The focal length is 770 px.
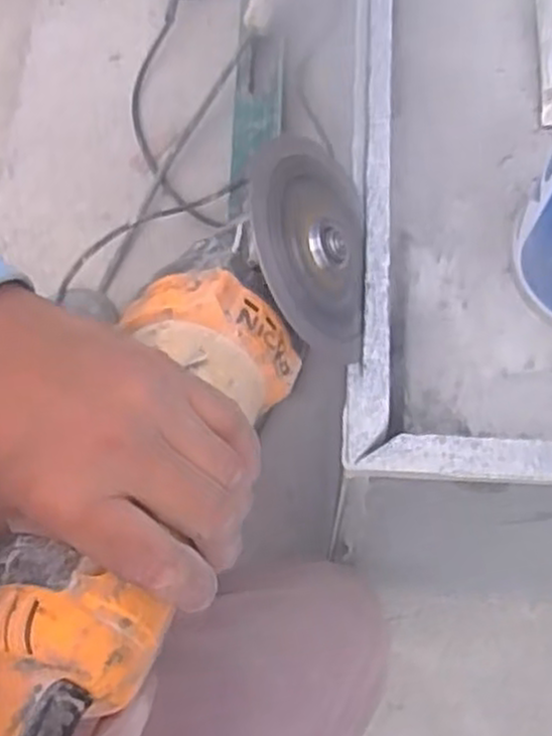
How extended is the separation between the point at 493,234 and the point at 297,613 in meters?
0.287

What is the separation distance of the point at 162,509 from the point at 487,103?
0.346m

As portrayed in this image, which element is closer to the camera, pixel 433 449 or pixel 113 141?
pixel 433 449

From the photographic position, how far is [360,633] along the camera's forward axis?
0.543 m

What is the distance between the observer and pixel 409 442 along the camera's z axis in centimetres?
35.2

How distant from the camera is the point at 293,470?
2.737 ft

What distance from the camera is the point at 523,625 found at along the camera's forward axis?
740 millimetres

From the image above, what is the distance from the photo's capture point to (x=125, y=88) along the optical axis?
1035 millimetres

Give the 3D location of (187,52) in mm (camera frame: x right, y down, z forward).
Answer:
(-112, -401, 1033)

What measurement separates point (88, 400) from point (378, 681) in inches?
14.65

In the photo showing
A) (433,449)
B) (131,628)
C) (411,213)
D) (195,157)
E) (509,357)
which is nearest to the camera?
(131,628)

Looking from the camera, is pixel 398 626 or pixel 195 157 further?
pixel 195 157

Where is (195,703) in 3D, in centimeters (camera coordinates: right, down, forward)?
(-4.9, 20.9, 46.8)

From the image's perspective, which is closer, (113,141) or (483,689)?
(483,689)

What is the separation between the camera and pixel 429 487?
1.217ft

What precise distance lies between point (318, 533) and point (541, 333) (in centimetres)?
45.1

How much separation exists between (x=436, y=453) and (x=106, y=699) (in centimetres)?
17.7

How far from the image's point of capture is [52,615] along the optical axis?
24.5 cm

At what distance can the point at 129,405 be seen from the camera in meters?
0.263

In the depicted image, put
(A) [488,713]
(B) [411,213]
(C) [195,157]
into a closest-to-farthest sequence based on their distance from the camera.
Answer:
(B) [411,213], (A) [488,713], (C) [195,157]

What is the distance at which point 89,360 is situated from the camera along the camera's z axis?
0.897 ft

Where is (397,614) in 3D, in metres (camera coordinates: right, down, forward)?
(0.120, 0.244, 0.742)

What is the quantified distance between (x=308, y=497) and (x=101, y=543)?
59.0cm
